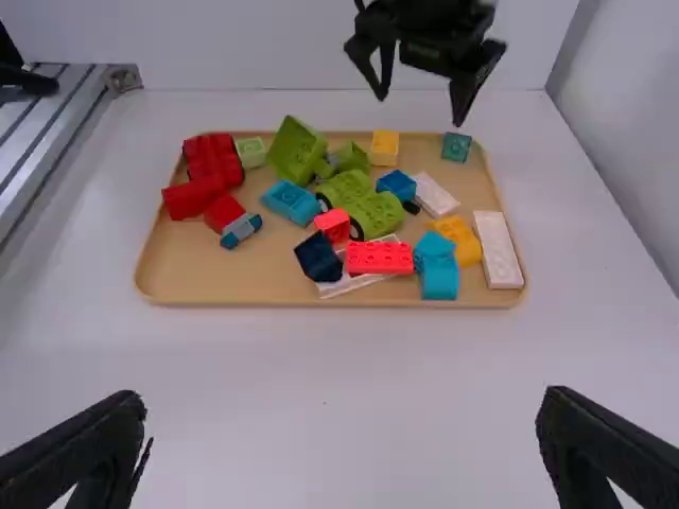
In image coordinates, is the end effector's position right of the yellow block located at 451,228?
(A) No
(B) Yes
(A) No

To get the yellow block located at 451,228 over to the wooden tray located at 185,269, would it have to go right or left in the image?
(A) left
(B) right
(A) left

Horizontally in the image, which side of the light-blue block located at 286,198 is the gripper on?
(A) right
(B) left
(A) right

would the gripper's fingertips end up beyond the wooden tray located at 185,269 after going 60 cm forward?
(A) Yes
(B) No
(A) Yes

